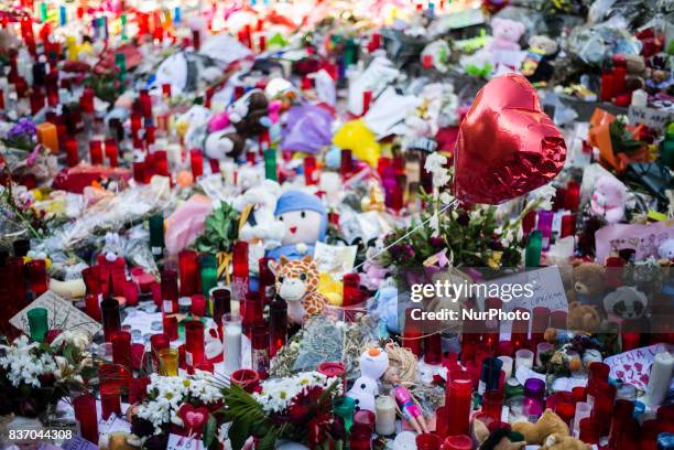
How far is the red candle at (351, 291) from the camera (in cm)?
263.9
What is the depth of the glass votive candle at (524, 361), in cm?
232.8
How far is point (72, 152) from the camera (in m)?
3.957
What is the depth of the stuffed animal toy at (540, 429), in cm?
187.2
